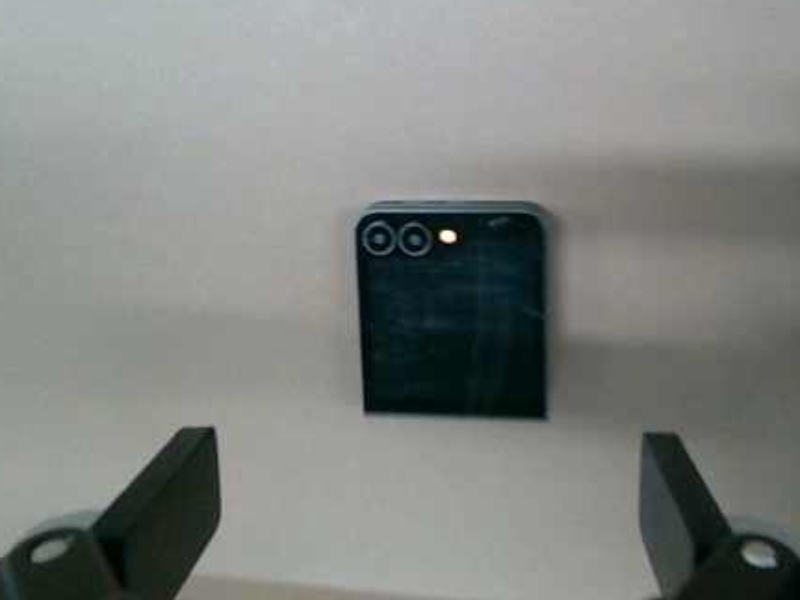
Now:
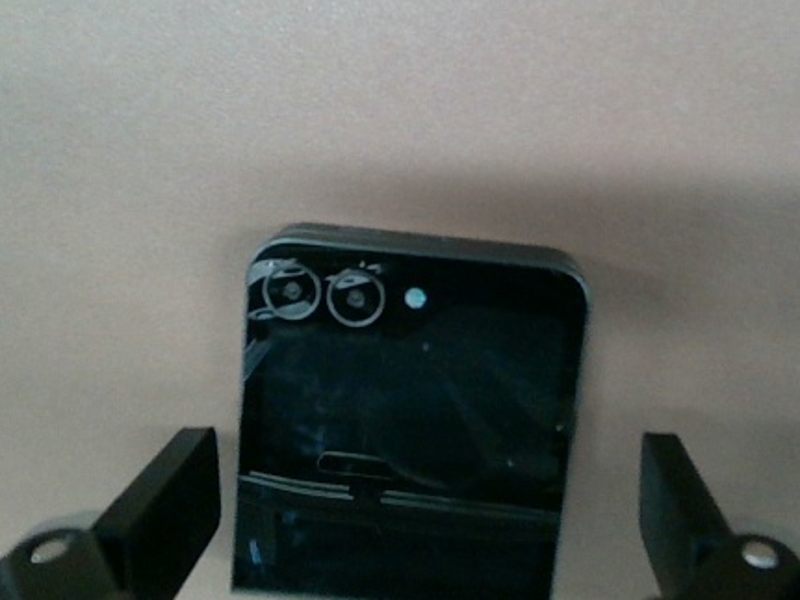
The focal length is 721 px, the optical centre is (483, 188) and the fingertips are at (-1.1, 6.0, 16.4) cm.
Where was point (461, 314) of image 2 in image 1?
[474, 244]
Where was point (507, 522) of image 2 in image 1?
[517, 364]
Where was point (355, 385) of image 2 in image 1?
[420, 290]
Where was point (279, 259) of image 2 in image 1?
[370, 221]
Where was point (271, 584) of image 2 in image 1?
[387, 408]
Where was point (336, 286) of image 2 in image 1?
[403, 233]
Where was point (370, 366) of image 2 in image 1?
[427, 278]
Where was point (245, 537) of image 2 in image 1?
[369, 377]
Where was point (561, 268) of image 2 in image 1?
[528, 212]
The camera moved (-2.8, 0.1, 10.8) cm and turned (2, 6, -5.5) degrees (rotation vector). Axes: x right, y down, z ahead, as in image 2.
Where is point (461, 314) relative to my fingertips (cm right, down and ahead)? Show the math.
Match in image 1: (474, 244)
Lens distortion: small
Corrected for the turn = (474, 244) rotated by (-2, -6, 5.5) degrees = (391, 265)
Disparity in x = 391 - 461 = -70 px
Pixels from centre = 391 - 483 = -92 px
Depth = (focal length * move right - pixels from centre * move ahead) / disparity = (721 * (-2.8) - (-92) * 10.8) / (-70) = (-2018.8 - (-993.6)) / (-70) = -1025.2 / (-70) = 14.6 cm
Right of the camera = (x - centre x) * depth / focal length = (461 - 483) * 14.6 / 721 = -0.4 cm
Down from the camera = (y - centre y) * depth / focal length = (314 - 188) * 14.6 / 721 = 2.6 cm
From the fingertips = (right, down, depth) - fingertips = (-0.4, 2.6, 14.6) - (-1.1, 6.0, 16.4) = (0.7, -3.4, -1.8) cm
Would the fingertips close on that exact spot? no
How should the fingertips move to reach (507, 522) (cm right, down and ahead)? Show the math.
Match in image 1: (517, 364)
Lens distortion: small
Corrected for the turn = (517, 364) rotated by (-2, -6, 5.5) degrees = (423, 390)
Disparity in y = 390 - 522 = -132 px
Pixels from centre = 390 - 188 = 202 px
Depth = (focal length * move down - pixels from centre * move ahead) / disparity = (721 * 0.1 - 202 * 10.8) / (-132) = (72.1 - 2181.6) / (-132) = -2109.5 / (-132) = 16.0 cm
Right of the camera = (x - centre x) * depth / focal length = (507 - 483) * 16.0 / 721 = 0.5 cm
Down from the camera = (y - centre y) * depth / focal length = (522 - 188) * 16.0 / 721 = 7.4 cm
From the fingertips = (right, down, depth) - fingertips = (0.5, 7.4, 16.0) - (-1.1, 6.0, 16.4) = (1.6, 1.4, -0.4) cm
Would the fingertips close on that exact spot? maybe
